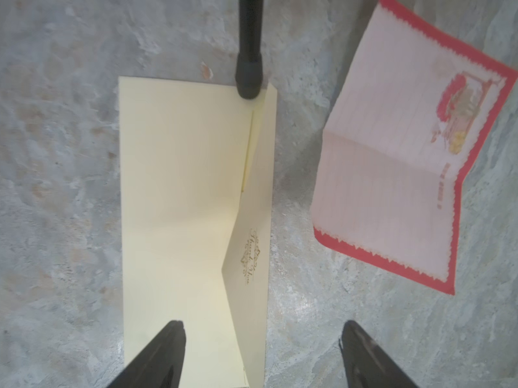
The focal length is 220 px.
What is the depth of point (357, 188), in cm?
17.5
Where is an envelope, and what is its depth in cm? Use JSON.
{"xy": [181, 208], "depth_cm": 16.5}
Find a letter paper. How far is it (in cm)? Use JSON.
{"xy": [387, 161], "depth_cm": 17.6}
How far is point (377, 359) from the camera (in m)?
0.067
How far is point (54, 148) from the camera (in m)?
0.154
